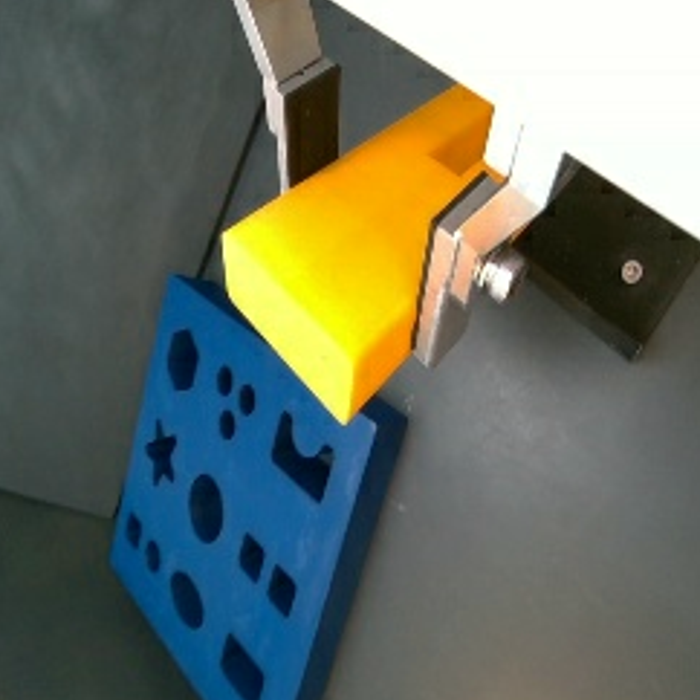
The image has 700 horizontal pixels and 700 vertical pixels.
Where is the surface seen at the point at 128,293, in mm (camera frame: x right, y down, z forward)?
(-217, -42, 438)

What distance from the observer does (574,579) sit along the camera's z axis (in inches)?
10.80

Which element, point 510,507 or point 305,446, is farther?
point 305,446

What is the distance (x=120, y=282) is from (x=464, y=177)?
0.376m

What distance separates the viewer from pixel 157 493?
1.328 ft

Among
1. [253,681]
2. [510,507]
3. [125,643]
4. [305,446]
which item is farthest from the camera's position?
[125,643]

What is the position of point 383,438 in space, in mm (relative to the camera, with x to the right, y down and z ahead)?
(22, 44, 304)

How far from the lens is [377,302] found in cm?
12.9

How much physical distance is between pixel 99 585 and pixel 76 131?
341mm

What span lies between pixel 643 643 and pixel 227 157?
410mm

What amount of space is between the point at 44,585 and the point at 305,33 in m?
0.495

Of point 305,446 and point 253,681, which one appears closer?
point 305,446

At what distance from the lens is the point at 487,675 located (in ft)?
0.981

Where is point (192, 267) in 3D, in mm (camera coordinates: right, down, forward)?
(-155, -61, 442)

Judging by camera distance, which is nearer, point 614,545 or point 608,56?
point 608,56

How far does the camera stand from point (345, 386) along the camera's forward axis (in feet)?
0.402

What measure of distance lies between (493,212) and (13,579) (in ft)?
1.745

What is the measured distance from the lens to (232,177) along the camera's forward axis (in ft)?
1.400

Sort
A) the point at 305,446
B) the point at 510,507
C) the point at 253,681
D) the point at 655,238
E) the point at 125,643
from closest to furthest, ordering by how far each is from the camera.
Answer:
the point at 655,238 → the point at 510,507 → the point at 305,446 → the point at 253,681 → the point at 125,643

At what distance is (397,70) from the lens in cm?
34.4

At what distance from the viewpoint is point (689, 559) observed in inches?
9.68

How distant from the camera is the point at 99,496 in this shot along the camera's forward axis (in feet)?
1.660

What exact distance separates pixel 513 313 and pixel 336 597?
0.631ft
